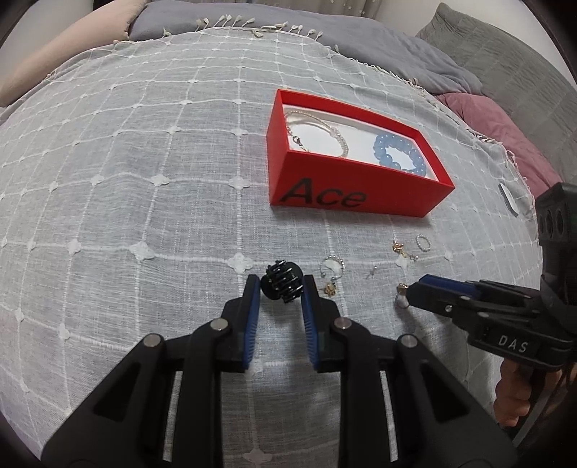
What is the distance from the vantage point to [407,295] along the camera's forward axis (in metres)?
0.142

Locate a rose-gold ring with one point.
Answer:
(400, 296)

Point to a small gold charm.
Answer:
[330, 288]

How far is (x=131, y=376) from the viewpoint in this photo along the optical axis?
4.8 centimetres

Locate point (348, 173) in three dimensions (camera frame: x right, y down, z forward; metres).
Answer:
(0.049, -0.038, 0.148)

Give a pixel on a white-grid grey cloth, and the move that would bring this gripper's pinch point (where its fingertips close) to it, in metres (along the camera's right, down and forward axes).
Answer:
(144, 179), offset (-0.118, -0.076, 0.034)

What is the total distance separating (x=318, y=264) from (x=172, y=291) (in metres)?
0.104

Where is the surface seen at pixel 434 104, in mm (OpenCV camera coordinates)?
(476, -378, 482)

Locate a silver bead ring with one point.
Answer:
(332,268)

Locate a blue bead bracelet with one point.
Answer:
[398,153]

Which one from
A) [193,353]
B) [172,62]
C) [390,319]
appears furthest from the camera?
[172,62]

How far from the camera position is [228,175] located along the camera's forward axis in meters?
0.184

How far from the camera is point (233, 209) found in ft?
0.555

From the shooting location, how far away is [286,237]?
0.550 feet

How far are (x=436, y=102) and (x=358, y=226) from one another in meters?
0.697

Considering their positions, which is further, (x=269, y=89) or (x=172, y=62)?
(x=172, y=62)

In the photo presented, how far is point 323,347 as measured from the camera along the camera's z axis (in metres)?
0.069

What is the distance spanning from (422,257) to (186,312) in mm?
208

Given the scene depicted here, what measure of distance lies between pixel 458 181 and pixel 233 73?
1.366ft

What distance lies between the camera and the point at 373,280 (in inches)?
6.42

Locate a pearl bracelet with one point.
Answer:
(317, 131)

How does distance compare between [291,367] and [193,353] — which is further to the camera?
[291,367]

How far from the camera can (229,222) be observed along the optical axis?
0.536 ft
